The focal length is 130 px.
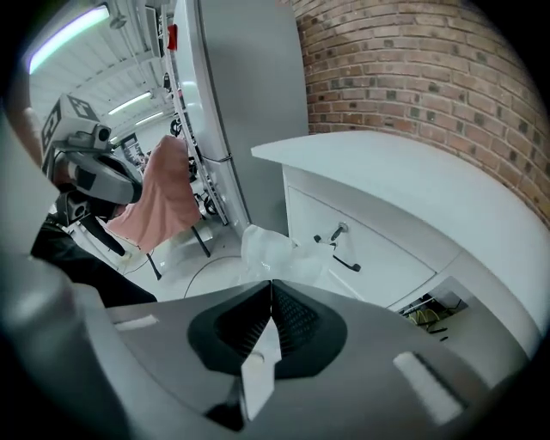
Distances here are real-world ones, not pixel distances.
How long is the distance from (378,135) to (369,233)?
418mm

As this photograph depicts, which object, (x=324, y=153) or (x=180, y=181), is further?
(x=180, y=181)

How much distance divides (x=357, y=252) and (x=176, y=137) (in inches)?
37.15

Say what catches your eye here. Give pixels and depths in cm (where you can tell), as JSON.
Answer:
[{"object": "pink cloth", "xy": [159, 202], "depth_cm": 61.3}, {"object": "shut drawer", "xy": [361, 259], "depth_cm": 19.8}, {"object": "brick wall", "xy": [412, 78]}]

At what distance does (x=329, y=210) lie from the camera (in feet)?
0.707

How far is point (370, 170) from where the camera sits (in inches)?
4.36

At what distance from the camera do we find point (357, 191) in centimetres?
15.2

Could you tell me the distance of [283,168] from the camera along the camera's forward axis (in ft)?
0.884

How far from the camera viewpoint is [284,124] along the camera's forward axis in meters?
0.557

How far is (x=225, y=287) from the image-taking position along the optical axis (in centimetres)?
78.3

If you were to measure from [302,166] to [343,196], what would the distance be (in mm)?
83

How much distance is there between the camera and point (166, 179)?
59.2cm

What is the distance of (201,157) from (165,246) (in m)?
1.049

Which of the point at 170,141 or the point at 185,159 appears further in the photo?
the point at 185,159

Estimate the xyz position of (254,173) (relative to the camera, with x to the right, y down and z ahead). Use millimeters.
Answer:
(-93, -215, 595)

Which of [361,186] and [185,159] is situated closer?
[361,186]

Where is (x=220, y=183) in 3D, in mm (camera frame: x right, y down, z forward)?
(-281, -182, 634)

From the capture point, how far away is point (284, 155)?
0.175 metres
